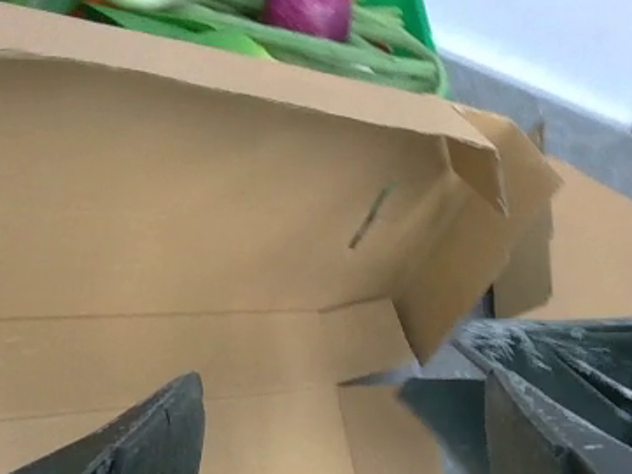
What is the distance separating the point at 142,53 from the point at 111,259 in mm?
149

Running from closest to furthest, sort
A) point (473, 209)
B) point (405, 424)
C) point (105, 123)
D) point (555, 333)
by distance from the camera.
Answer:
1. point (555, 333)
2. point (105, 123)
3. point (473, 209)
4. point (405, 424)

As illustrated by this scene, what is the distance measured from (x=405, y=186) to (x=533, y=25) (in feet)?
1.404

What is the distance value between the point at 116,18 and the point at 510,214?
25.8 cm

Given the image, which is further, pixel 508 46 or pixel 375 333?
pixel 508 46

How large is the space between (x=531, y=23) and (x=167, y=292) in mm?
544

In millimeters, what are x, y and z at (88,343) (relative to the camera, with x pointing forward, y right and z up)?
(404, -133, -63)

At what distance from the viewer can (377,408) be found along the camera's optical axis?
1.589 feet

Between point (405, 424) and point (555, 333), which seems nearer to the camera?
point (555, 333)

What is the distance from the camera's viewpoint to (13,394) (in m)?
0.369

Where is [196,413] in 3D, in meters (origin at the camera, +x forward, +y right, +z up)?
(0.136, -0.024, -0.036)

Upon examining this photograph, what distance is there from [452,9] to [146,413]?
696 mm

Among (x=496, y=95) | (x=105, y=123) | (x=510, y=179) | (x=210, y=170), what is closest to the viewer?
(x=105, y=123)

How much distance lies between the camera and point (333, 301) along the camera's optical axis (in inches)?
20.11

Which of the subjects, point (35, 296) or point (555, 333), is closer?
point (555, 333)

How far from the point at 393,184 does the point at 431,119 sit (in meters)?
0.077

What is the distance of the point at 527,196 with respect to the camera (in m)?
0.406

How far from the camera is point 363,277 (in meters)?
0.504

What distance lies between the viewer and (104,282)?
398 mm

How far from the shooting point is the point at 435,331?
1.591ft

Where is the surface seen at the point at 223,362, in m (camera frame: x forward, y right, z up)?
(0.443, -0.060, -0.082)

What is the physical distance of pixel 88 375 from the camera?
395mm

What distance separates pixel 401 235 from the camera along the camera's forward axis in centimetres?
47.8
